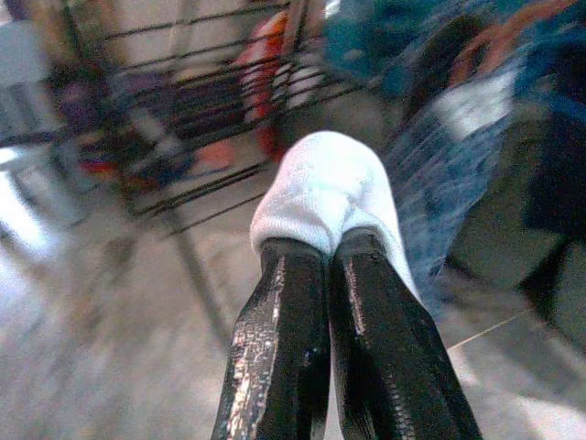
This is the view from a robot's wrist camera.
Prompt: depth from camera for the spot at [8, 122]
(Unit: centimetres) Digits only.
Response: 124.2

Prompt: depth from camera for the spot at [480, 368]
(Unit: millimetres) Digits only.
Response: 816

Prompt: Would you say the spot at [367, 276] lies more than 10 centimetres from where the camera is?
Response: no

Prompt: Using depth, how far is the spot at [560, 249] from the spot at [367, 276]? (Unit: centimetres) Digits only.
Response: 92.1

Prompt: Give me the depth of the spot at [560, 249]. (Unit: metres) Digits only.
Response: 0.802

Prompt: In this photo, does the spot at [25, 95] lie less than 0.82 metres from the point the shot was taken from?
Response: no

